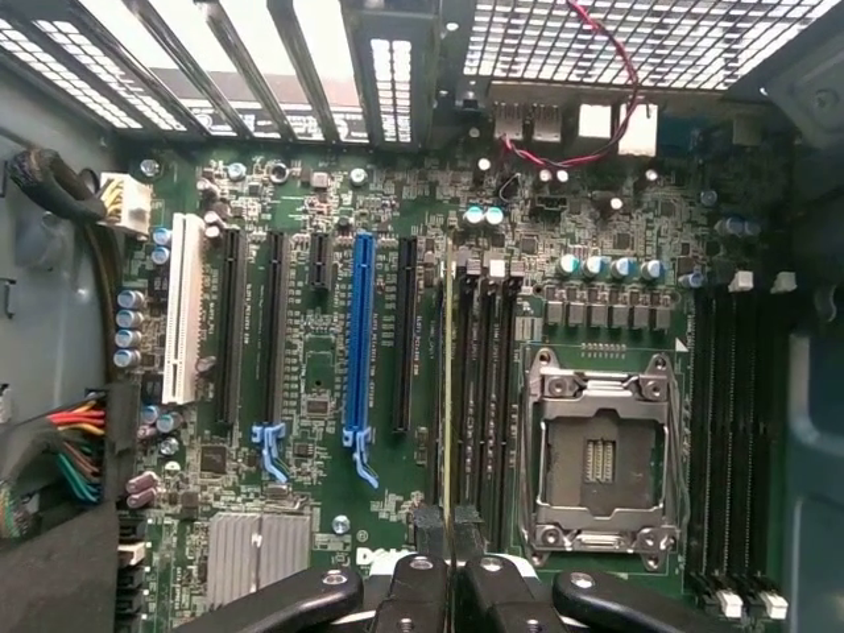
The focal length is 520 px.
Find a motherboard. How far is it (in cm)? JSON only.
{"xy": [371, 339], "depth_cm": 24.7}
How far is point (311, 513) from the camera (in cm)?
24.5
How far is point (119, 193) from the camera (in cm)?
22.3
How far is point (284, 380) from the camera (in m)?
0.247
